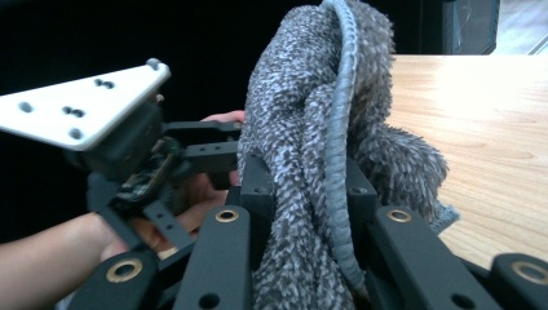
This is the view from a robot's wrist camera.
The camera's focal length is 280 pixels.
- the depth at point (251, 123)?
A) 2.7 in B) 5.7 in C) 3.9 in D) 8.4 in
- C
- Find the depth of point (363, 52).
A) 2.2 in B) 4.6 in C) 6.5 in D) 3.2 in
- D
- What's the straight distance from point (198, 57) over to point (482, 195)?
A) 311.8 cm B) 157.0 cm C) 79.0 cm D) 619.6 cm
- C
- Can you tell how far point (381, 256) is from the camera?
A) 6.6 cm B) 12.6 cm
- A
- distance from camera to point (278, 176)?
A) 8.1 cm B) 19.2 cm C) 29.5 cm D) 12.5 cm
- A
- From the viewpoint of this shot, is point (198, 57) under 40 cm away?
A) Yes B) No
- B
